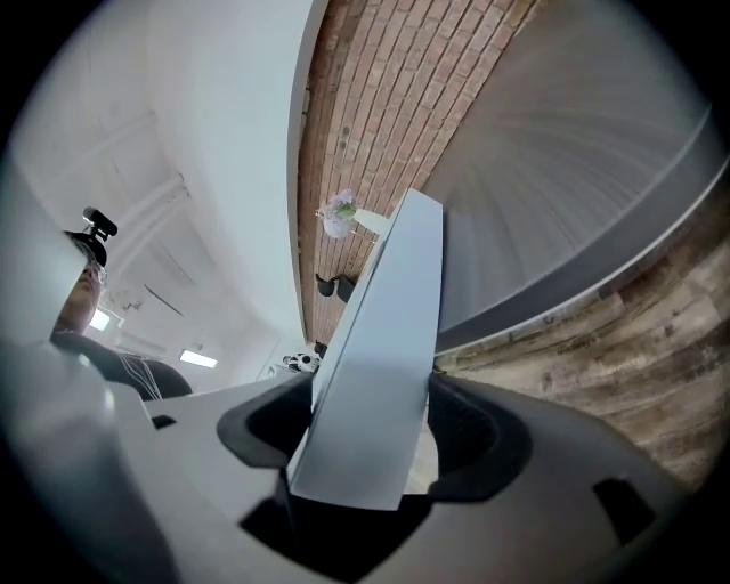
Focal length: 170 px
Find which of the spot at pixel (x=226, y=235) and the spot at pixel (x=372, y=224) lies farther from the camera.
the spot at pixel (x=226, y=235)
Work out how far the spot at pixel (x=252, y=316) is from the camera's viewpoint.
422.0 cm
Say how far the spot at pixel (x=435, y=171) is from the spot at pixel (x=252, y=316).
511.7 cm
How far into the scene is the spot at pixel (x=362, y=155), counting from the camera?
71.3 cm
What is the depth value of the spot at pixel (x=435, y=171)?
60.3 cm
